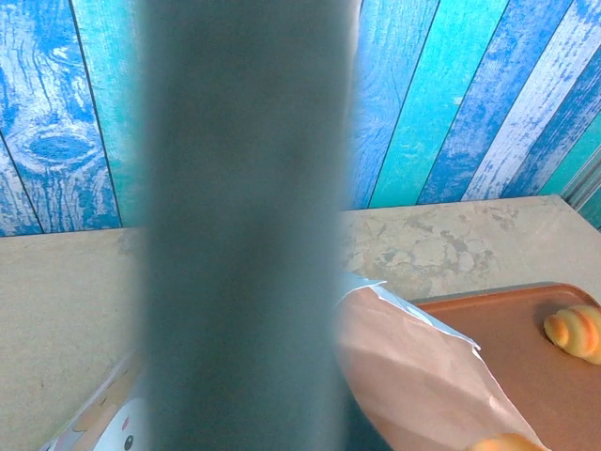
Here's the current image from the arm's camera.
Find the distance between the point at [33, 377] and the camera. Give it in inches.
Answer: 13.4 inches
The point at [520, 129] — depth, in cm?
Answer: 59.0 centimetres
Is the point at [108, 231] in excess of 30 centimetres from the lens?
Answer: yes
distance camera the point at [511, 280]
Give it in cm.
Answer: 53.0 centimetres
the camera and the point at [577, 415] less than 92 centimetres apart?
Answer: yes
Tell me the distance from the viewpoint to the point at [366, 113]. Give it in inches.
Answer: 19.4 inches
